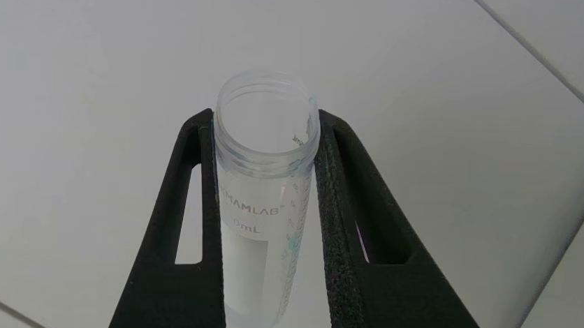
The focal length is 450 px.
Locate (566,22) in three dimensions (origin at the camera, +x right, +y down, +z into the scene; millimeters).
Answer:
(248, -130, 442)

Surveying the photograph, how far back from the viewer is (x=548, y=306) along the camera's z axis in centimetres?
42.7

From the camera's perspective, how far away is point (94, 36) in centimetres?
31.6

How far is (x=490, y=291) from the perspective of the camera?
439mm

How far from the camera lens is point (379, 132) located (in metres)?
0.389

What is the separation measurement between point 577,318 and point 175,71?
14.82 inches

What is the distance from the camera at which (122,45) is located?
32.2cm

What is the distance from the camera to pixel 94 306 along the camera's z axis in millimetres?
315

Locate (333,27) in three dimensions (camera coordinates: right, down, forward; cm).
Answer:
(3.3, -11.2, 37.3)

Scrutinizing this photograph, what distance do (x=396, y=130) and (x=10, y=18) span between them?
316 mm

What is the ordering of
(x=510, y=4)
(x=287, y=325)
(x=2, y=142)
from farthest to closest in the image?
(x=510, y=4) → (x=287, y=325) → (x=2, y=142)

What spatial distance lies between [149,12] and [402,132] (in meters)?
0.230

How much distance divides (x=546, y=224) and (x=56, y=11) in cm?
46.4

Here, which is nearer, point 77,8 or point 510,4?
point 77,8

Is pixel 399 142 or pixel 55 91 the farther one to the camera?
pixel 399 142

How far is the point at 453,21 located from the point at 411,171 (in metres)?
0.136

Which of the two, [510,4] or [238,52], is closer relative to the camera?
[238,52]

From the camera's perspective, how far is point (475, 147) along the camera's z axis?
42.3 cm

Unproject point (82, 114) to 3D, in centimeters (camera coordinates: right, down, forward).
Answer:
(-15.4, -3.6, 31.1)

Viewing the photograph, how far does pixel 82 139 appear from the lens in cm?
31.1

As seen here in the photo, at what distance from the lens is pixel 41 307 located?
0.304 meters

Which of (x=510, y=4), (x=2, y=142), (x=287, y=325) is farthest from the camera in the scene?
(x=510, y=4)

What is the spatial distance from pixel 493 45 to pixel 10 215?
16.58 inches
